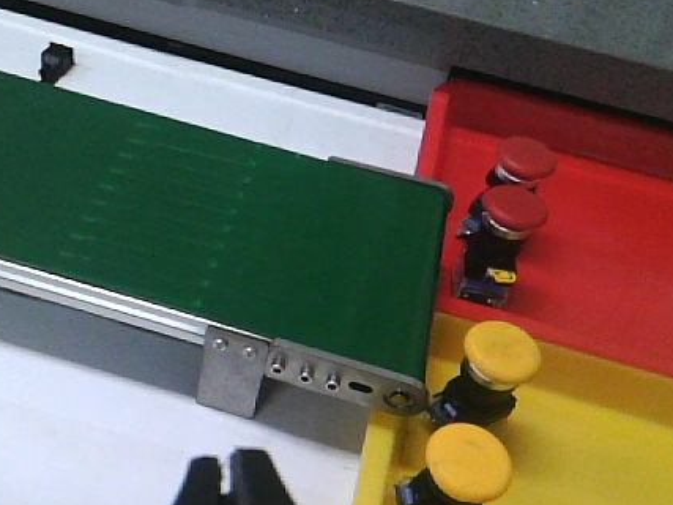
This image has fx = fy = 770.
[request] In an unaltered print of this photo, which half, right or left, should you tell a friend to check for the part of the red tray at (628, 272)?
A. right B. left
[reply] A. right
[request] If y coordinates were measured upward from the bottom edge of the photo, which of the red button at (511, 205) or the yellow button at (467, 458) would have the smaller y?
A. the red button B. the yellow button
[reply] B. the yellow button
[request] Dragging the yellow button at (467, 458) to the right in the image: toward the centre or away from the centre?
A. toward the centre B. away from the centre
[reply] B. away from the centre
[request] Rotating the image by a full turn, which half holds the red tray at (628, 272), left or right?
A. right B. left
[reply] A. right
